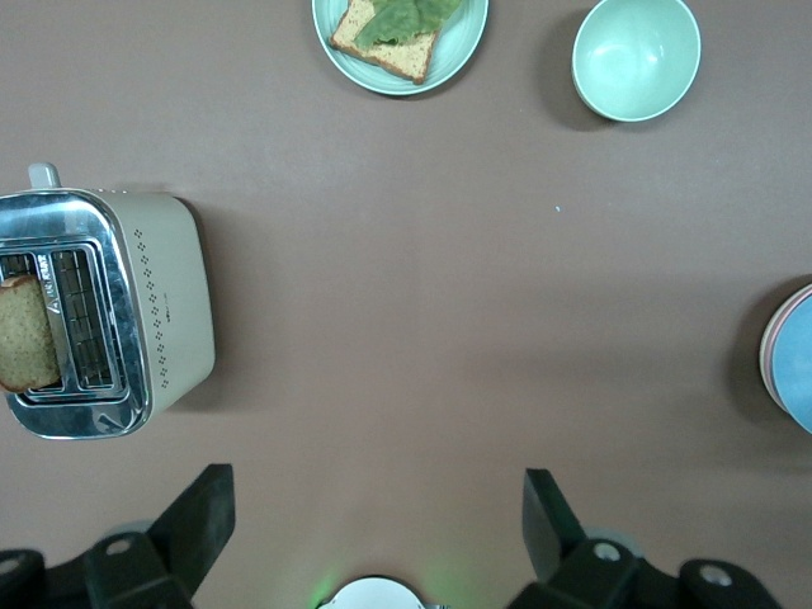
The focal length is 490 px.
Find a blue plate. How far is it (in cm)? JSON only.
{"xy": [458, 41], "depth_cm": 56.3}
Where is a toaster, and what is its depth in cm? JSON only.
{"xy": [114, 256], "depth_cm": 46.1}
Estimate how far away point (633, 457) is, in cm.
66.5
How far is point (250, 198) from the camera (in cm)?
61.9
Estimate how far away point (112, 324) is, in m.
0.474
